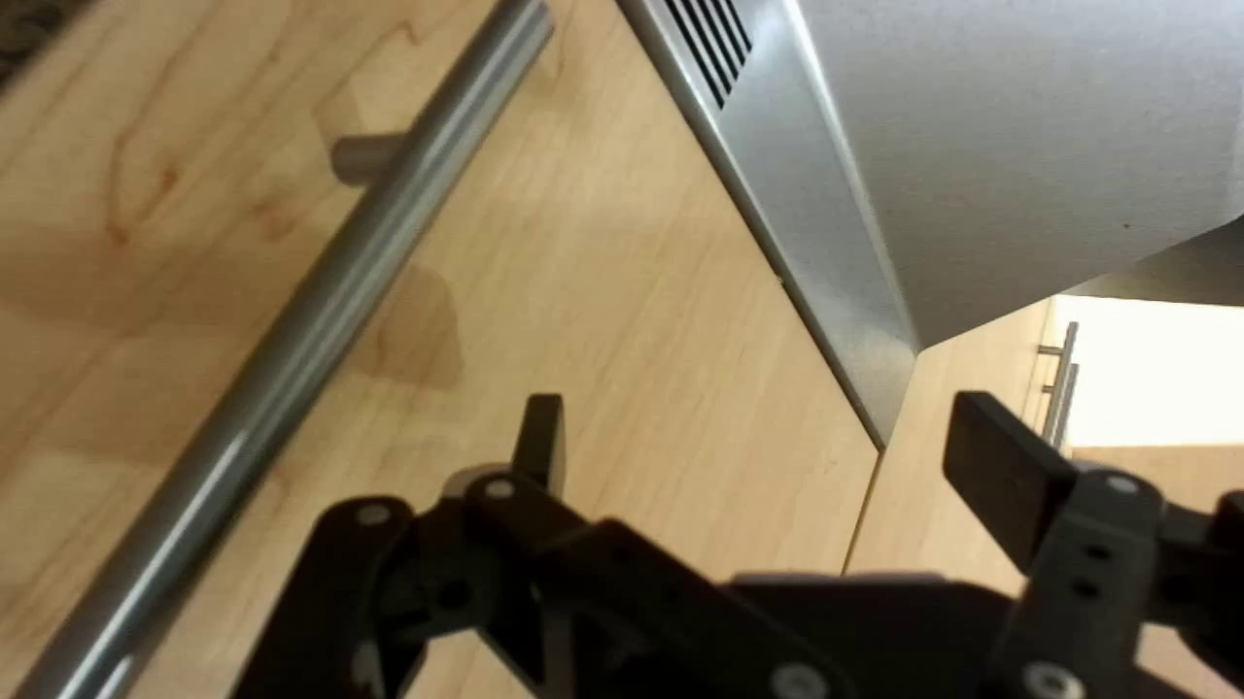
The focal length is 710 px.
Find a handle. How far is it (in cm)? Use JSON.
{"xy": [293, 341], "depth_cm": 10.4}
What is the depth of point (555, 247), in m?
0.186
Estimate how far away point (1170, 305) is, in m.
0.706
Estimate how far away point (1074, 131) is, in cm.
28.3
